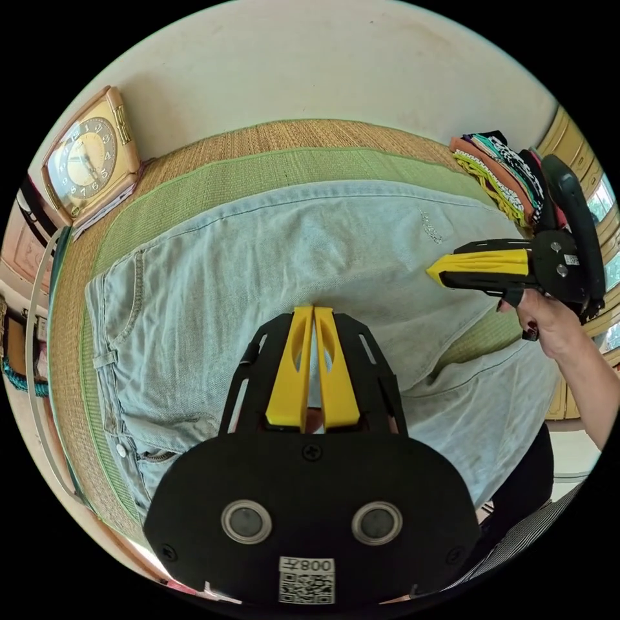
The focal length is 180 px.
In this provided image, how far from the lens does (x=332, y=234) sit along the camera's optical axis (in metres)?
0.232

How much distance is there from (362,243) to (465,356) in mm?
227

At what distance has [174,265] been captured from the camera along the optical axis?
20.1cm

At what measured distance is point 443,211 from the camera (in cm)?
27.8

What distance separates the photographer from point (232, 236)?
219 millimetres

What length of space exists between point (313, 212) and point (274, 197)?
0.067 metres

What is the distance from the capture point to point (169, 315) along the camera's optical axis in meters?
0.184

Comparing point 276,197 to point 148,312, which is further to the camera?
point 276,197

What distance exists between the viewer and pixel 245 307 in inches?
7.72

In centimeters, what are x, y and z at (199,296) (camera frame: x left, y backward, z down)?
(13.6, -19.4, -2.3)

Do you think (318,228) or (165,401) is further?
(318,228)

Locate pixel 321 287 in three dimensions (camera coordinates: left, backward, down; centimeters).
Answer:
(-1.1, -20.8, -3.3)

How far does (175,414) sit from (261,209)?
0.949ft

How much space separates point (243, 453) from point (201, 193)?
1.253ft

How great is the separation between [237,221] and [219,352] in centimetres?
18.0

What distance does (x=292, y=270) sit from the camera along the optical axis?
0.695 feet

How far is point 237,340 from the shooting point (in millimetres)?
185

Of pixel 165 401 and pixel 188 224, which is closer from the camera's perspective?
pixel 165 401

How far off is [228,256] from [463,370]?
1.137 feet

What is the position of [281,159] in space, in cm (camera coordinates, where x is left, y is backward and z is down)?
(6.3, -28.7, -31.8)

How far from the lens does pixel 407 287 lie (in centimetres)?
22.3
